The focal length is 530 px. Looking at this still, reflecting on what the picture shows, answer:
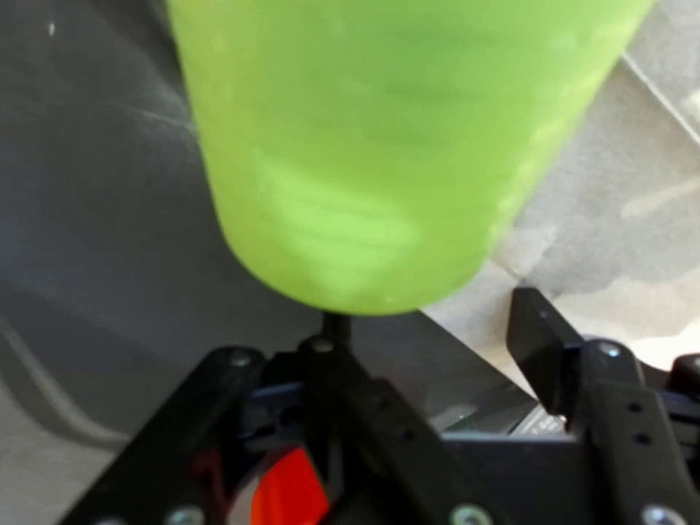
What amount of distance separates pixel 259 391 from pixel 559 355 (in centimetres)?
7.4

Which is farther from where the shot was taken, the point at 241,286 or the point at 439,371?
the point at 439,371

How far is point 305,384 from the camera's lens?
11.7cm

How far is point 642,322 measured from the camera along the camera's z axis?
17.5 cm

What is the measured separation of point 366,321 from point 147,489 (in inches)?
4.08

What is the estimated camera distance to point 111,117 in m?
0.130

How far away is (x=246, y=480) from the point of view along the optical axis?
0.376 ft

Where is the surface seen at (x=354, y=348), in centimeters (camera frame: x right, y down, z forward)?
(0.1, 2.9, 18.3)

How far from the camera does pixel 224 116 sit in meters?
0.089

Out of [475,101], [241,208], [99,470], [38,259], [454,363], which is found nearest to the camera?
[475,101]

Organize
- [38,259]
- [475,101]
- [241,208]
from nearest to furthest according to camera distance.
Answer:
[475,101], [241,208], [38,259]

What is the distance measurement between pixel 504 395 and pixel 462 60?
15.7 cm

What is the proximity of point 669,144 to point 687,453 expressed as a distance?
76 millimetres

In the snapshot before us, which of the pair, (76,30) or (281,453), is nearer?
(76,30)

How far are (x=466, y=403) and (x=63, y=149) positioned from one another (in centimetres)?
15.8

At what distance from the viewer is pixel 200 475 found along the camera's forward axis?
86mm

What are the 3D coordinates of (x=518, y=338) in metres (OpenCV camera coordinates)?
(0.051, 0.023, 0.161)

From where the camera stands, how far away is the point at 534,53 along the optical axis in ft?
0.235

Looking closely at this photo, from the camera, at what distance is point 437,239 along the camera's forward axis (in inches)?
4.00

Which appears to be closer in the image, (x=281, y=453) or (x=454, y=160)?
(x=454, y=160)

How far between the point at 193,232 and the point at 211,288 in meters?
0.021

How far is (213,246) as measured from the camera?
155mm

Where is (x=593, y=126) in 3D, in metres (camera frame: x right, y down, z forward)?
(0.062, -0.034, 0.137)
